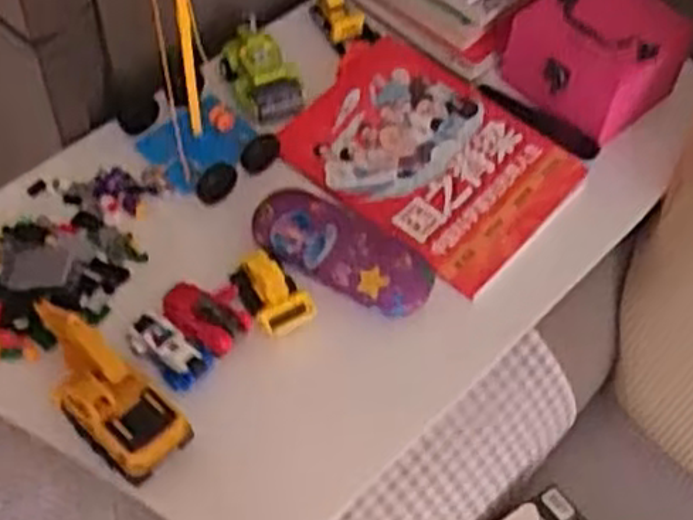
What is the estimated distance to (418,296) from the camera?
2.513 ft

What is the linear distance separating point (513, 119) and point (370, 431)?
0.315 metres

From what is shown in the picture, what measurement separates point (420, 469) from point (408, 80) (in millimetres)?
342

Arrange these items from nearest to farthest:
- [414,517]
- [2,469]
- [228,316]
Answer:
1. [2,469]
2. [228,316]
3. [414,517]

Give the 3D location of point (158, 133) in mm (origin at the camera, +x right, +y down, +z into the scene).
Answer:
(-161, -109, 847)

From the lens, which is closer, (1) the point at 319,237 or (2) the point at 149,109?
(1) the point at 319,237

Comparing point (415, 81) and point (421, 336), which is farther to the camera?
point (415, 81)

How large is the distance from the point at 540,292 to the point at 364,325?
0.147 meters

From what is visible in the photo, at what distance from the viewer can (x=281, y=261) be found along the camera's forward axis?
76.4cm

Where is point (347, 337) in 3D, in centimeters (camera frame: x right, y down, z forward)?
(0.2, 5.9, 75.0)

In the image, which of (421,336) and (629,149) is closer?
(421,336)

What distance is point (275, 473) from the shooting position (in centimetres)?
74.6

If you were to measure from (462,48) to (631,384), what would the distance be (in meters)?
0.365

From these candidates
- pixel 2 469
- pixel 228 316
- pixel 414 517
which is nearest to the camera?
pixel 2 469

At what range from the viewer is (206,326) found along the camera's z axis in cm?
73.3

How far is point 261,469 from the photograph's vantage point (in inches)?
29.32

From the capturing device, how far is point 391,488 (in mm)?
774

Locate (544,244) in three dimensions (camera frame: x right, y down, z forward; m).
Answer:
(0.164, -0.013, 0.799)

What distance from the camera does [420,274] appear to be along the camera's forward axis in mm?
773

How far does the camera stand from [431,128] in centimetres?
85.9

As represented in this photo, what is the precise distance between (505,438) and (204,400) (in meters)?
0.272

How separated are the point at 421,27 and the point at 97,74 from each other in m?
0.307

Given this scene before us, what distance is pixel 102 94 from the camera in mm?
880
